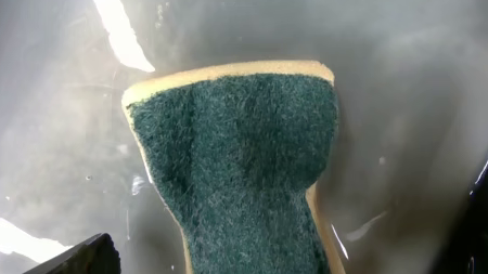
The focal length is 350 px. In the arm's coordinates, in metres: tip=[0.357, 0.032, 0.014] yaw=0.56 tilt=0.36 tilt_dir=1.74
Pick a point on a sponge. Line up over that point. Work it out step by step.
Sponge: at (232, 121)
Where the gripper would land: (291, 252)
Gap right in the image ≈ -0.015 m
Gap up in the image ≈ 0.035 m
Image right, in the arm's axes = (cos(yaw), sin(yaw)) = (cos(0.56), sin(0.56)) = (0.847, 0.531)
Image up, in the arm's axes = (-sin(yaw), cos(yaw)) = (-0.531, 0.847)
Move = gap right · image right + gap up · image up = -0.015 · (0.847, 0.531) + 0.035 · (-0.531, 0.847) = (-0.031, 0.022) m
New position = tip + move = (0.357, 0.032) + (-0.031, 0.022) = (0.326, 0.054) m
Length of the move = √((-0.031)² + 0.022²) = 0.038 m
Lined up before the move (within 0.02 m)? 0.038 ≥ 0.02, so no
